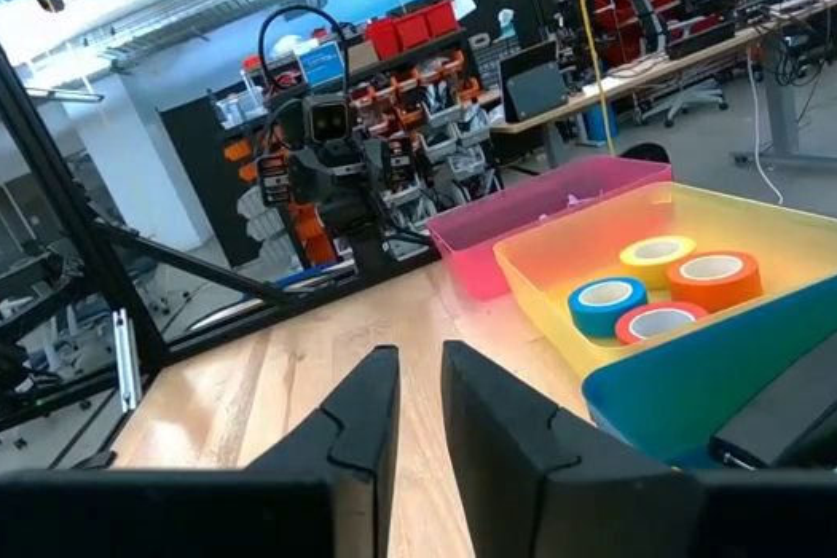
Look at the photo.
Question: 50 cm forward along the gripper axis — would that still leave it short of the red tape roll @ column 657, row 318? Return a boolean.
Answer: false

Question: Is the orange tape roll @ column 713, row 278 positioned less than 20 cm from the arm's fingertips? Return a boolean.
Answer: false

Question: Relative to the gripper, how far over to the left or right is the red tape roll @ column 657, row 318, in cm? Round it.
Answer: 21 cm right

